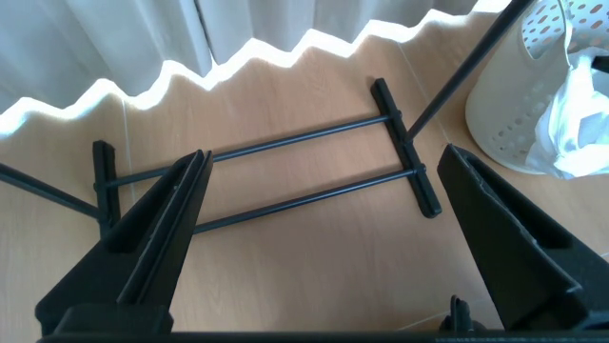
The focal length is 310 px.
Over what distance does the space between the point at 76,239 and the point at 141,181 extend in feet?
0.637

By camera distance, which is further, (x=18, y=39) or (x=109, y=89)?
(x=109, y=89)

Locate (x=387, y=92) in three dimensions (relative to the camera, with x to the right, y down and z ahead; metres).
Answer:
(0.243, -0.220, 0.879)

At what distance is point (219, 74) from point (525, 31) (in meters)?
0.819

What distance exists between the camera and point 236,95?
0.884 metres

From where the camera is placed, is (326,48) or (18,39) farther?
(326,48)

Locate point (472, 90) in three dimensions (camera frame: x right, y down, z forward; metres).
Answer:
(0.471, -0.222, 0.852)

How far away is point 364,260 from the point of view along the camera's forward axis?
73.6cm

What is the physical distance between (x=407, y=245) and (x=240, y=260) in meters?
0.404

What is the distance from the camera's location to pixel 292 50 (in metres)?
0.913

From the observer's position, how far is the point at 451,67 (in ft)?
3.155

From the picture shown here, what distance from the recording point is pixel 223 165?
2.643ft

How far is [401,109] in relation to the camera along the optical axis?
2.947 ft

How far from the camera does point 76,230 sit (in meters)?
0.734

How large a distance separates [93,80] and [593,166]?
1113 millimetres

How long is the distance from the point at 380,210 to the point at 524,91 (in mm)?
402

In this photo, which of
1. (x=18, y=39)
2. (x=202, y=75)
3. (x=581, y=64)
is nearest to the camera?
(x=581, y=64)

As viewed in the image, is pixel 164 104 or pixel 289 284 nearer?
pixel 289 284

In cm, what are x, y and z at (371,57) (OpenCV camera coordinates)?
(21.6, -35.0, 96.1)

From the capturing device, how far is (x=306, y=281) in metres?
0.711

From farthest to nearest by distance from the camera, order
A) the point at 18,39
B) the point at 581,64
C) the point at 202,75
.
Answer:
1. the point at 202,75
2. the point at 18,39
3. the point at 581,64

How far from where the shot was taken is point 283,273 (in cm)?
71.4

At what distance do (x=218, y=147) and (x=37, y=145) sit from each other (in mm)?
464
